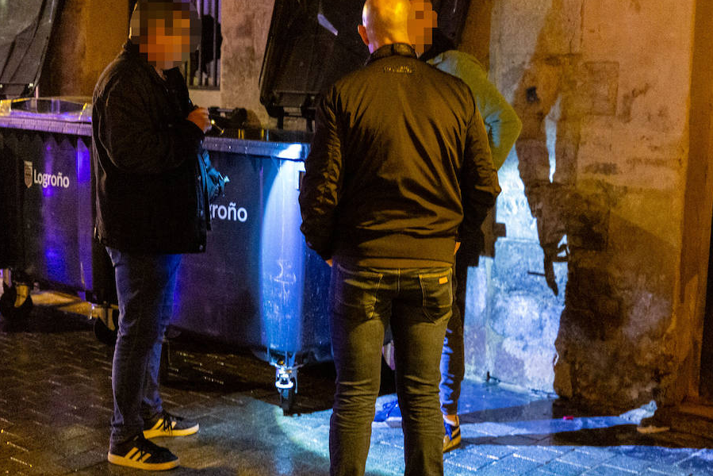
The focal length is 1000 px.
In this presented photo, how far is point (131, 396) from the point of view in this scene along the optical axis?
15.2 feet

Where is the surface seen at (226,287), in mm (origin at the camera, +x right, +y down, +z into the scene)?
(-773, 295, 5950)

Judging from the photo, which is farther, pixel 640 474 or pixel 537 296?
pixel 537 296

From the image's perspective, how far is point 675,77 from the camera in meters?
5.33

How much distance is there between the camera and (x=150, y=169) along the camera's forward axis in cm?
435

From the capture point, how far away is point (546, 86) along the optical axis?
19.2 ft

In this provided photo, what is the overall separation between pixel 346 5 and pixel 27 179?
2633 millimetres

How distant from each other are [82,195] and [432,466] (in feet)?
13.1

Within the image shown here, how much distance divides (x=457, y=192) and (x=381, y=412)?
2.11m

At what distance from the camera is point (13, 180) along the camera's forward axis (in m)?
7.46

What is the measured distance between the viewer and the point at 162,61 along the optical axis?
14.6 ft

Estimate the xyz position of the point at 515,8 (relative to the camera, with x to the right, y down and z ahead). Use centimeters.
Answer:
(94, -136, 595)

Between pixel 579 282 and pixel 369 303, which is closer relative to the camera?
pixel 369 303

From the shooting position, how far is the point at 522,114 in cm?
593

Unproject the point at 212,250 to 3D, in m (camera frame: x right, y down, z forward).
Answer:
(-0.86, 0.07, 5.99)

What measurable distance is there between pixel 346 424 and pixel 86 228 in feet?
12.4

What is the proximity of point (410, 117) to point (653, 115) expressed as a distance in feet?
7.81

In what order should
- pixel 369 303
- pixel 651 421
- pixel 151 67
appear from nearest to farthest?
1. pixel 369 303
2. pixel 151 67
3. pixel 651 421

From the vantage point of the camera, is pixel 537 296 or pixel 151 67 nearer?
pixel 151 67

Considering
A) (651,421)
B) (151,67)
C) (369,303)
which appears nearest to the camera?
(369,303)

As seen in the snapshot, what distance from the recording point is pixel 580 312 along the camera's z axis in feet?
19.0

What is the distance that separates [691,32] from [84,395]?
389 centimetres

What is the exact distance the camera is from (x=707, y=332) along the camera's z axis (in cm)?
567
